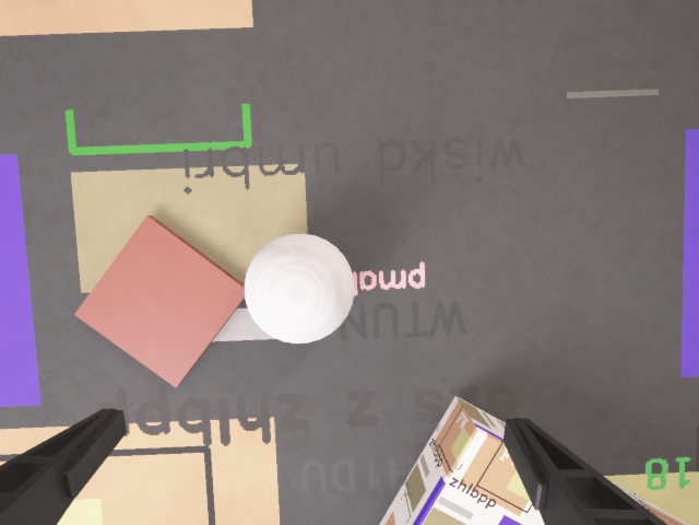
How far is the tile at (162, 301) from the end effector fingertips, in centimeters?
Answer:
10.1
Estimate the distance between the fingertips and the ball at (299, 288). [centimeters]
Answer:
4.8
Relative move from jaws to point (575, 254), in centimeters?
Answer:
right by 10.0, up by 1.8 and forward by 8.8
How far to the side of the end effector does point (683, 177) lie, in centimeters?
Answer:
right by 14.3
